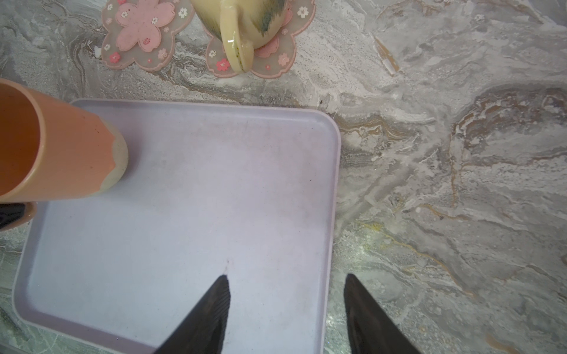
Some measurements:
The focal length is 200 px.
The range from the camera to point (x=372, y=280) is 0.198 m.
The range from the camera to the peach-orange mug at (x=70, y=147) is 0.176 m.
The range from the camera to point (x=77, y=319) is 0.241 m.
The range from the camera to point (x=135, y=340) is 0.225 m.
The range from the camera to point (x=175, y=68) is 0.274 m.
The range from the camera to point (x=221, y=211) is 0.230 m.
